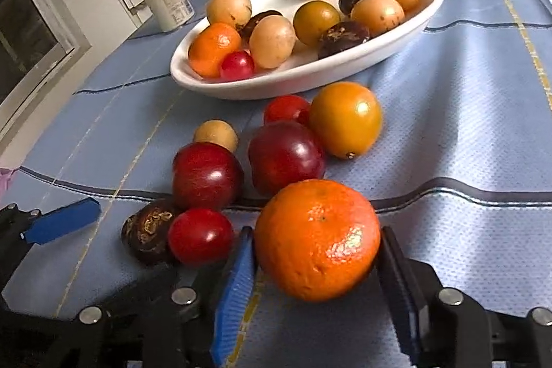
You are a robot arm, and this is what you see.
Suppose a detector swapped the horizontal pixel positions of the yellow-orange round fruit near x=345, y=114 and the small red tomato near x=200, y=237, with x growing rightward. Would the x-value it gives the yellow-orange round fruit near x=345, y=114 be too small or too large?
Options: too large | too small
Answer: too small
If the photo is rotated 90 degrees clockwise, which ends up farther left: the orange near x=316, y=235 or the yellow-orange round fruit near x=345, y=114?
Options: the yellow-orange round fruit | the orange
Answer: the orange
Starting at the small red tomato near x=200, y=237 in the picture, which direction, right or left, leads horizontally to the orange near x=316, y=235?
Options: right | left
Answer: right
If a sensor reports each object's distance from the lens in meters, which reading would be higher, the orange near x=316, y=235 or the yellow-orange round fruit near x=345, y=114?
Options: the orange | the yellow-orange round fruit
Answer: the yellow-orange round fruit
